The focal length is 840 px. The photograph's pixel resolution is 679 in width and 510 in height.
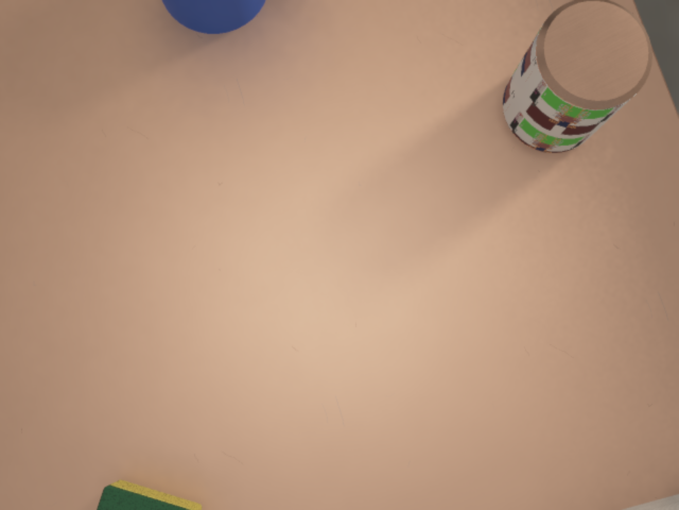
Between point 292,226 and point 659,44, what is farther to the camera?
point 659,44

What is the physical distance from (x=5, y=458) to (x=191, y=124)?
0.274m

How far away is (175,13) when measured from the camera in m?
0.623

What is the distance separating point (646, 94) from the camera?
25.09 inches

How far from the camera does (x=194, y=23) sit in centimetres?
62.5

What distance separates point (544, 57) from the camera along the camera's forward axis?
0.525m

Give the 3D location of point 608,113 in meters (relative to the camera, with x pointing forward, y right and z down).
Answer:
(0.538, 0.173, -0.091)

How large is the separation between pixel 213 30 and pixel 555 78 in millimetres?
262

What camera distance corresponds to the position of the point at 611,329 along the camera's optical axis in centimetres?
61.0

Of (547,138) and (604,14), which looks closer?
(604,14)

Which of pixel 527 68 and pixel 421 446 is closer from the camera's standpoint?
pixel 527 68

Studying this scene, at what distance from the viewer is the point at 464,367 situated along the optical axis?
0.604 meters

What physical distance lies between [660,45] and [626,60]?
0.619m

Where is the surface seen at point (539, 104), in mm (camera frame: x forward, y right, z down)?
(555, 133, -100)

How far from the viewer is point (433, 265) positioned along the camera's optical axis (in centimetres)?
61.5

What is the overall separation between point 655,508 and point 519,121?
0.930 feet

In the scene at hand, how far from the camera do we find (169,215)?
61.8 cm
